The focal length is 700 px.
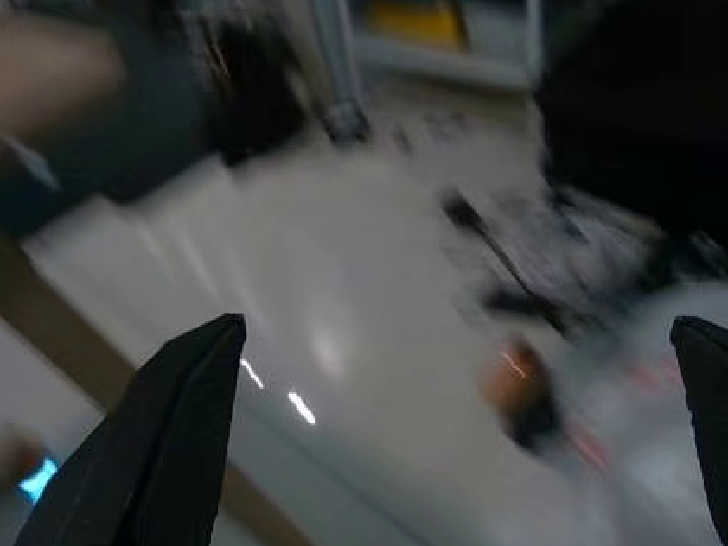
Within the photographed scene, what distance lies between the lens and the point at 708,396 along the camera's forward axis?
10.4 centimetres

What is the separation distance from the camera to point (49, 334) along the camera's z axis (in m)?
0.560

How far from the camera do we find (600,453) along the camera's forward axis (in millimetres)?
848

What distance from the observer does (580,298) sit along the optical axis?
1.121m

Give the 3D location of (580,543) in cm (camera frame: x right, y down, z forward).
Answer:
(25.4, 31.7, 83.1)

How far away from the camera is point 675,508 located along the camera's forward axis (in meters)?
0.580

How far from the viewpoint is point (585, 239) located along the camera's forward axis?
1.212 m

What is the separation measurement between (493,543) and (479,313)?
1.280 ft

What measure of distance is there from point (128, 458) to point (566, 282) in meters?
1.135

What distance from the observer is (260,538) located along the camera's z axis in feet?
2.510

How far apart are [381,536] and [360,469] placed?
4.18 inches

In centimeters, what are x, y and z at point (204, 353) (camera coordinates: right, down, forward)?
(-2.2, 1.1, 9.8)

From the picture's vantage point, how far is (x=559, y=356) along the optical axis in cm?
101.1

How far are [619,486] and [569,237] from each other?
63.6cm

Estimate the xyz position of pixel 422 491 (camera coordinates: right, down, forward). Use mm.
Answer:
(80, 295, 961)

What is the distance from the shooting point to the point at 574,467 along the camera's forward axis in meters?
0.882
